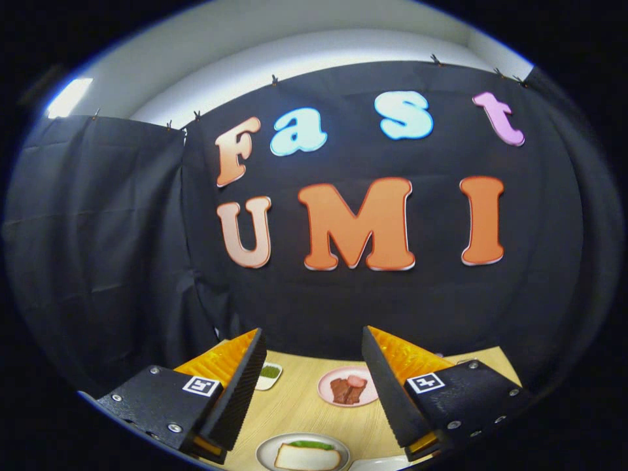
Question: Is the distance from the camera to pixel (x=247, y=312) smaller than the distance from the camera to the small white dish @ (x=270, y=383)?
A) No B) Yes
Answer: A)

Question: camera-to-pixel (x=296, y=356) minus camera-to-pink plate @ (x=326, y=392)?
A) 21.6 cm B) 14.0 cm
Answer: A)

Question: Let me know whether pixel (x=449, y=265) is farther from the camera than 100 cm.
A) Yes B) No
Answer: B)

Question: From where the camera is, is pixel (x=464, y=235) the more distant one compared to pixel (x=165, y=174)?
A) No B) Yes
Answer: A)

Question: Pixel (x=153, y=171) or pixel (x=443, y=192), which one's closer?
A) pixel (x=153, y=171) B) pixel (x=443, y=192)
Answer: B)

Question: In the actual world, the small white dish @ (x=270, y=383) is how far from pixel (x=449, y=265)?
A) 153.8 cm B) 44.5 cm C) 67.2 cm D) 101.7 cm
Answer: C)

